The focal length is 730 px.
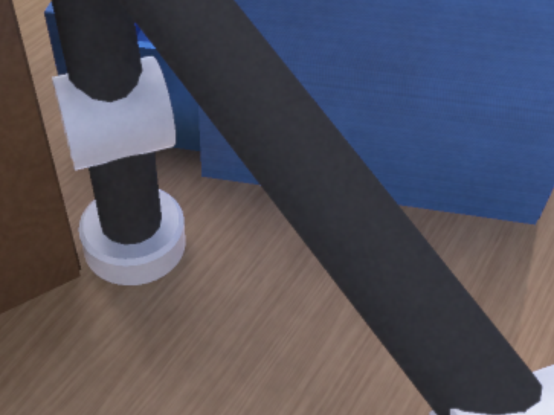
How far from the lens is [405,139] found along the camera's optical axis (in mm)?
623

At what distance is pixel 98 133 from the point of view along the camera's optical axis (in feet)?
1.604

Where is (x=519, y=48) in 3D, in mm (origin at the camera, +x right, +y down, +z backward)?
(174, -116, -540)

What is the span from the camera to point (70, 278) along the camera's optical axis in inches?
24.01

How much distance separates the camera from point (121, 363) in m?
0.564

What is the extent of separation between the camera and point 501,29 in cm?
53.1

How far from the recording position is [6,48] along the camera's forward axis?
16.91 inches

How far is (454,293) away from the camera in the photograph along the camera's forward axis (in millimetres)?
374

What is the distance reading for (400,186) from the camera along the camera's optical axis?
0.666 m

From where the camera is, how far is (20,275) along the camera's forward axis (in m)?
0.571
